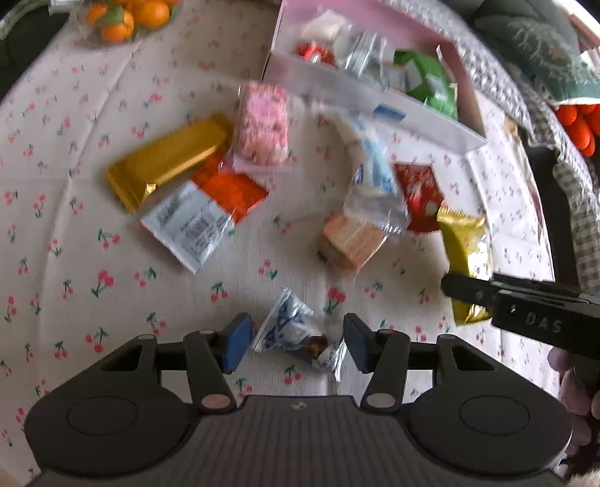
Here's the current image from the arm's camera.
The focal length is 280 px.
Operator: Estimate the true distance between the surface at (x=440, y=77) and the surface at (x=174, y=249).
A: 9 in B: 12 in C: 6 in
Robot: B
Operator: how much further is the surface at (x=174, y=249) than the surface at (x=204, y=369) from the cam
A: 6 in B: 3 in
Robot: B
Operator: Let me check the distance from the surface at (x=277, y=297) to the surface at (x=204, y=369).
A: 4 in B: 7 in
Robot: A
